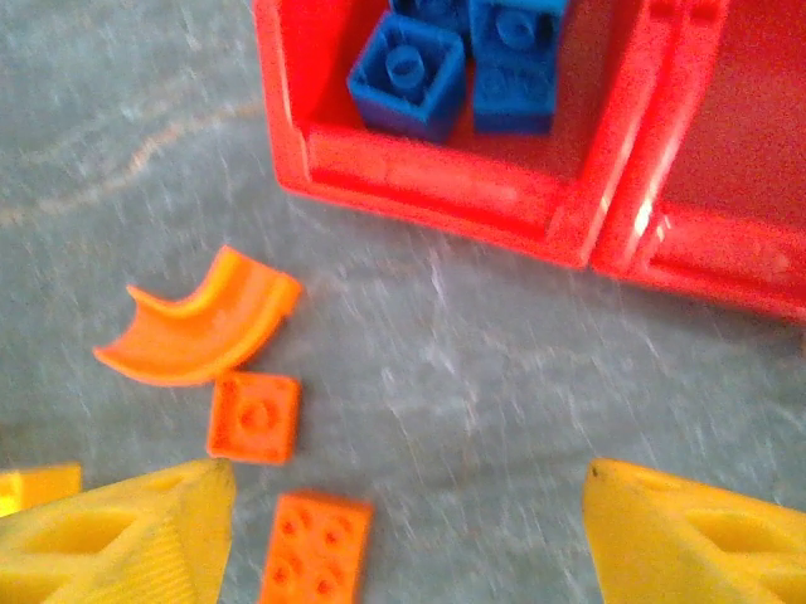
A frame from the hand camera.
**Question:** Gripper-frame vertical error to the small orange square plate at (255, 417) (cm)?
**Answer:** Down 5.4 cm

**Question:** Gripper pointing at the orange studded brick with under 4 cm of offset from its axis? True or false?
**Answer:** False

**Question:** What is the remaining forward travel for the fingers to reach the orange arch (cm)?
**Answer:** 10.9 cm

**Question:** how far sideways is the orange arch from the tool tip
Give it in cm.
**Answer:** Left 8.5 cm

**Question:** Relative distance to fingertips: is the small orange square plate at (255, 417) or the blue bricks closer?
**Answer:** The small orange square plate

